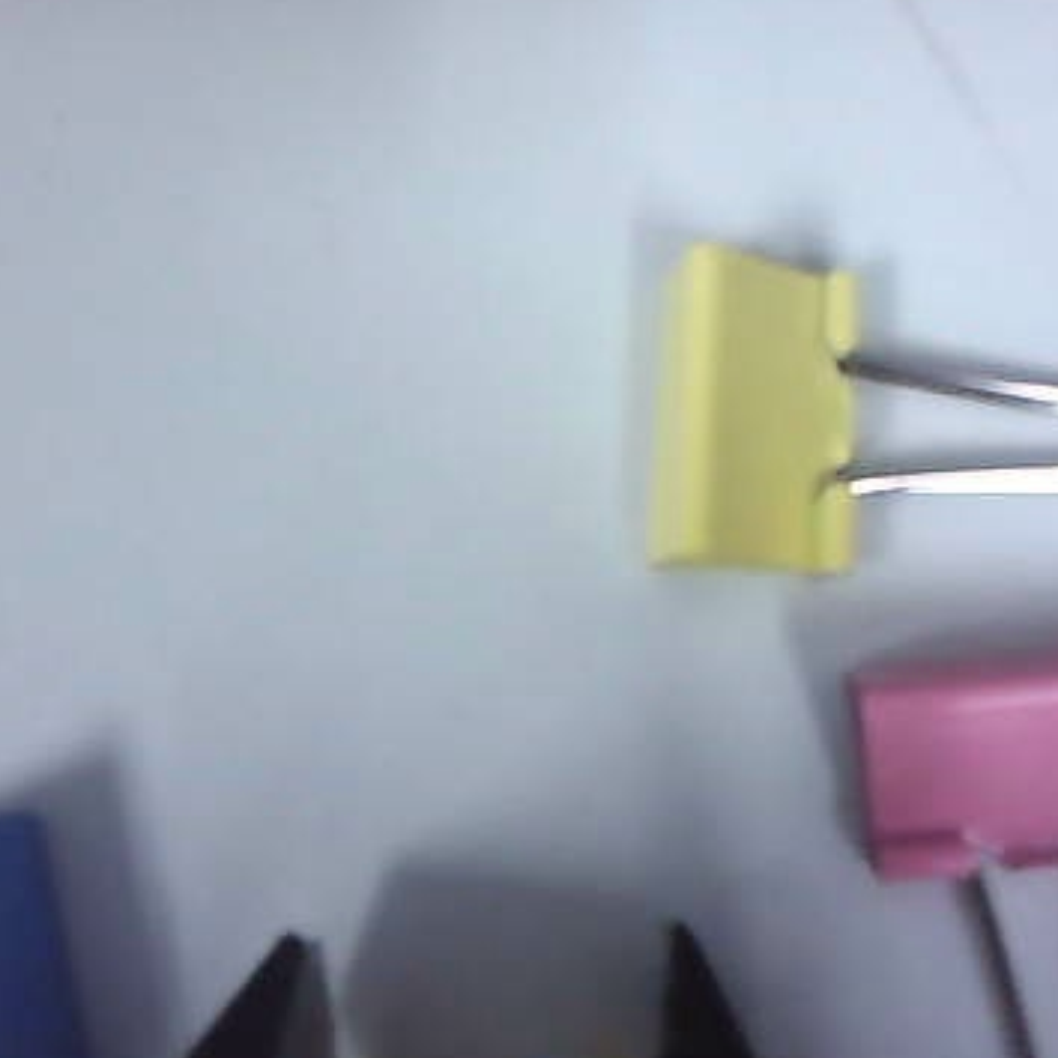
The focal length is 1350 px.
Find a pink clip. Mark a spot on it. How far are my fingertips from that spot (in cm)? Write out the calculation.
Where the fingertips would meet: at (490, 980), depth ≈ 9.5 cm
Pink clip: at (1020, 760), depth ≈ 9.5 cm
Ahead = object depth - fingertip depth = 9.5 - 9.5 = 0.0 cm
Right of the fingertips ≈ 3.7 cm
Down from the fingertips ≈ -1.5 cm
Total distance = √(ahead² + right² + down²) = √(0.0² + 3.7² + (-1.5)²) = 4.0 cm
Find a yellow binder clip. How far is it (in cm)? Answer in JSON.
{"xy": [760, 476], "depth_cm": 9.9}
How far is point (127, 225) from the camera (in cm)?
11.3
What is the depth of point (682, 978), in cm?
8.7
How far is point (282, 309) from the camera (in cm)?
11.1
